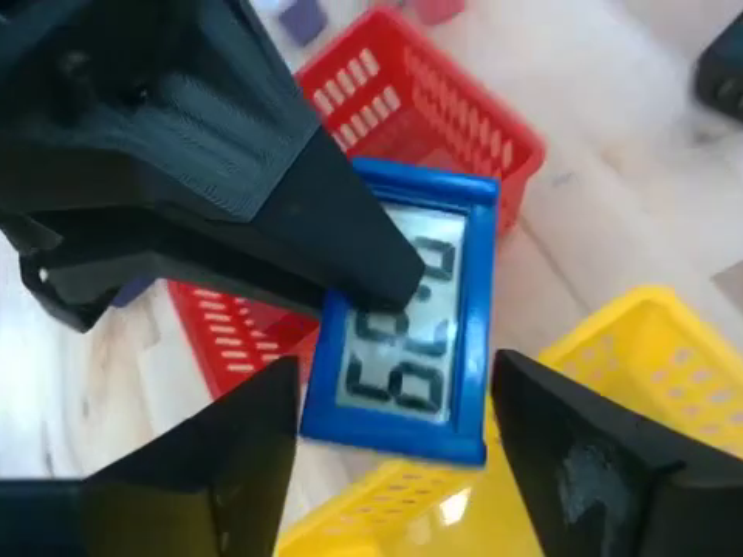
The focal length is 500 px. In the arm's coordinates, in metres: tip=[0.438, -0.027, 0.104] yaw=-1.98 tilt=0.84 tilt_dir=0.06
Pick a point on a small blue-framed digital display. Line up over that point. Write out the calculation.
Small blue-framed digital display: at (409, 324)
Spot straight below the gripper: (402, 370)
Offset right in the picture ≈ 0.006 m
Offset up in the picture ≈ 0.007 m
Picture right, in the arm's axes = (cos(yaw), sin(yaw)) = (cos(-1.98), sin(-1.98)) = (-0.398, -0.917)
Picture up, in the arm's axes = (-sin(yaw), cos(yaw)) = (0.917, -0.398)
Move = offset right × picture right + offset up × picture up = 0.006 × (-0.398, -0.917) + 0.007 × (0.917, -0.398) = (0.004, -0.008) m
Target = tip + move = (0.438, -0.027) + (0.004, -0.008) = (0.442, -0.035) m
Length of the move = √(0.004² + (-0.008)²) = 0.009 m
Lined up before moving (within 0.02 m)? 0.009 < 0.02, so yes
